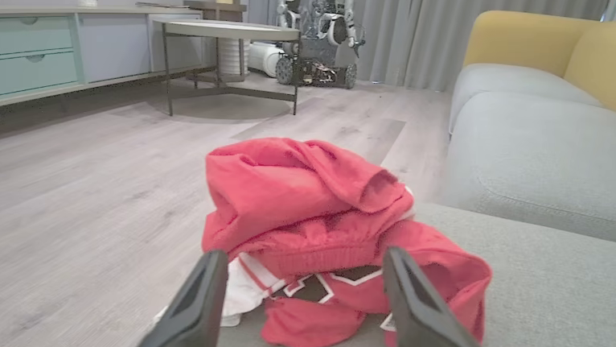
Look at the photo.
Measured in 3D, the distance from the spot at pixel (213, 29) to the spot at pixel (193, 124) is 0.48 m.
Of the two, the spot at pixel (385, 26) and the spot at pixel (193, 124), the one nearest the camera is the spot at pixel (193, 124).
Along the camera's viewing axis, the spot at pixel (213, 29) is 2.07 m out.
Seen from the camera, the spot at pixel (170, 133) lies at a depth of 1.91 m.
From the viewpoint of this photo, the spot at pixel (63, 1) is 2.18 m away.
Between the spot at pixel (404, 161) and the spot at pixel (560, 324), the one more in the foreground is the spot at pixel (560, 324).
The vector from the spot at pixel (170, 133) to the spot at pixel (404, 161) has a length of 1.11 m.
